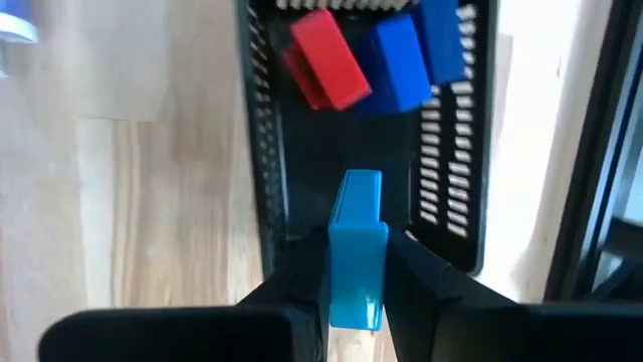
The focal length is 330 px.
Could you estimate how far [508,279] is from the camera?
0.247 meters

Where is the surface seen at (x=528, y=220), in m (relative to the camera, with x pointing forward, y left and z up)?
(0.239, -0.149, -0.029)

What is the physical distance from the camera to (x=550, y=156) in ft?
0.758

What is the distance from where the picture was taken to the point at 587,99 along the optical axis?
22.8cm

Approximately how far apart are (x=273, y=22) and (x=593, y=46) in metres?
0.216

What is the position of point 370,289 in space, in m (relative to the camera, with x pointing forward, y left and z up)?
(0.089, -0.012, -0.029)

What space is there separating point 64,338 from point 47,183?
6.84 inches

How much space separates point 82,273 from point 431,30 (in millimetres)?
214

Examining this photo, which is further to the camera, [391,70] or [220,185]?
[220,185]

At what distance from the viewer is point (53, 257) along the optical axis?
0.568 ft

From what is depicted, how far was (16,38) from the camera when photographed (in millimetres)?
140

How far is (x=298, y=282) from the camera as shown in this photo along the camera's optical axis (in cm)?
6.7

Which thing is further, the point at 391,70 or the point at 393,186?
the point at 393,186

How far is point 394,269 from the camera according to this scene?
82mm

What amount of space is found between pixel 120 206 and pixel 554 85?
28.2 cm

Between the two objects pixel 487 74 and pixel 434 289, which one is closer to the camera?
pixel 434 289

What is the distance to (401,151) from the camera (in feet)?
0.659
